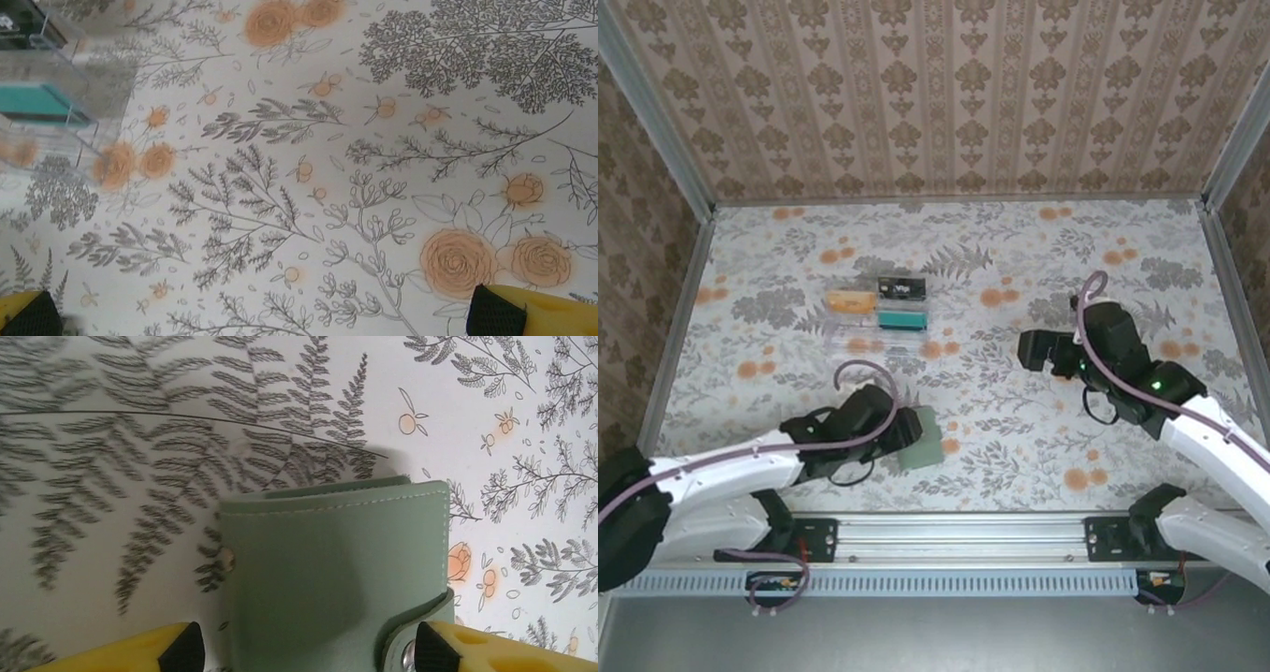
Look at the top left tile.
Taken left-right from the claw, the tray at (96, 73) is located 150 millimetres left.
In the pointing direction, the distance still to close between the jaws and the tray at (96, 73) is 312 millimetres.
